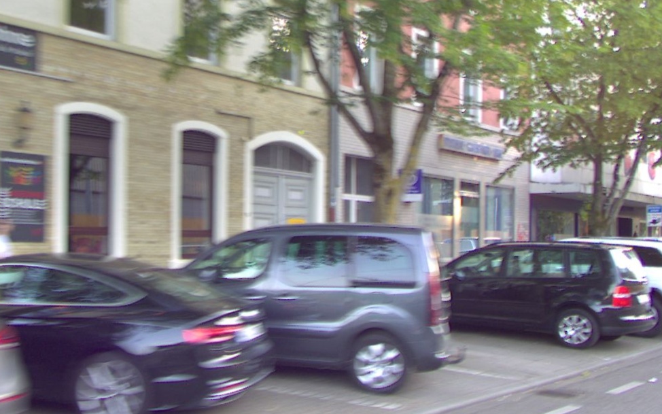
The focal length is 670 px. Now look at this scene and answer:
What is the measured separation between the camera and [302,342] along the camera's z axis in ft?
24.6

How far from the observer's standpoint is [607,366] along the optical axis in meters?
9.94

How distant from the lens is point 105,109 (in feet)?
37.6

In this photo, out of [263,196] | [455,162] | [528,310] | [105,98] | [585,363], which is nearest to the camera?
[585,363]

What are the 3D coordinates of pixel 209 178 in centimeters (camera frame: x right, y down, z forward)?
(-255, -58, 1397)

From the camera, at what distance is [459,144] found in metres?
20.7

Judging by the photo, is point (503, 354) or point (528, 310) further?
point (528, 310)

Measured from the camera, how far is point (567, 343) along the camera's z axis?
11548mm

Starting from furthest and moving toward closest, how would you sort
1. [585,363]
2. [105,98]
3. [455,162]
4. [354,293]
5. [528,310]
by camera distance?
1. [455,162]
2. [528,310]
3. [105,98]
4. [585,363]
5. [354,293]

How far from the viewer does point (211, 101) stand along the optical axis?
13418mm

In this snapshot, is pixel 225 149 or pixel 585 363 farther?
pixel 225 149

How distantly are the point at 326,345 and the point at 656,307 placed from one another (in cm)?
708

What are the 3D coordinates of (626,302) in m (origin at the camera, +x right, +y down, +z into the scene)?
(4.44, 1.43, 11.36)

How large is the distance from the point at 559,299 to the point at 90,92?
334 inches

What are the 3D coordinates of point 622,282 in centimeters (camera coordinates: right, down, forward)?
(428, 112, 1112)

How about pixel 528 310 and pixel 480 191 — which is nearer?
pixel 528 310

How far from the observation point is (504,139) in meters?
23.1

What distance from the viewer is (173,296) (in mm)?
5458

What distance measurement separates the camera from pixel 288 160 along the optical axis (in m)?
16.0

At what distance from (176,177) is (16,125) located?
5569mm

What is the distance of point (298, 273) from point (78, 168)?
430 inches

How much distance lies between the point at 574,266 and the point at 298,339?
5.98 m

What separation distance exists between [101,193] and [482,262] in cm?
763
